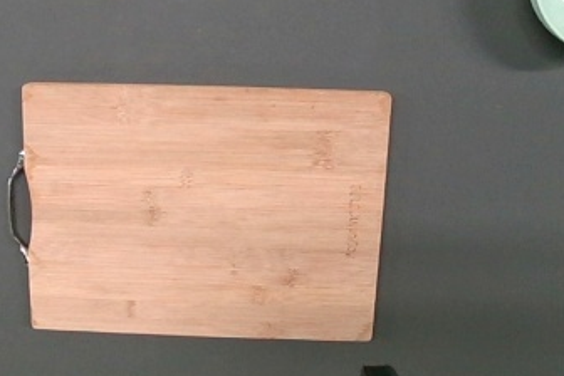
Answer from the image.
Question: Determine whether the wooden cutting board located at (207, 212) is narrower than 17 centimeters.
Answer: no

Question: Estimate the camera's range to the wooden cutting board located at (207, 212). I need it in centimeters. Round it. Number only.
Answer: 61

